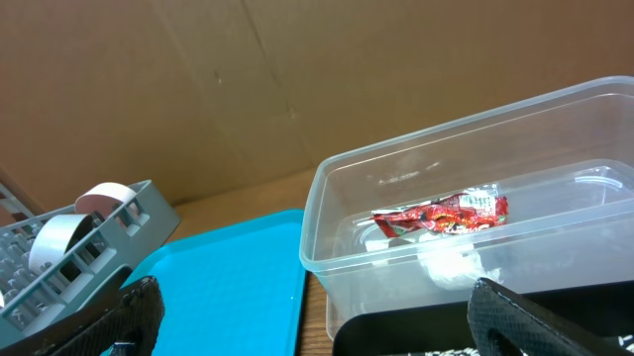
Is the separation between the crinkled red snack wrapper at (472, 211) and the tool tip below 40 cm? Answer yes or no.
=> Yes
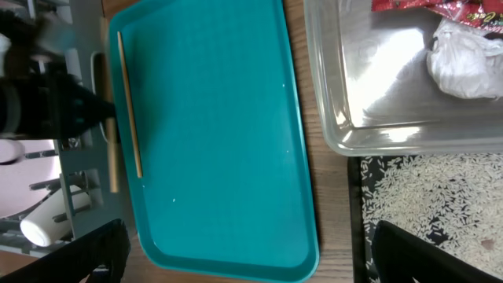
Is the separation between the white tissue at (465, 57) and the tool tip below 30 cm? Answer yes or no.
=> Yes
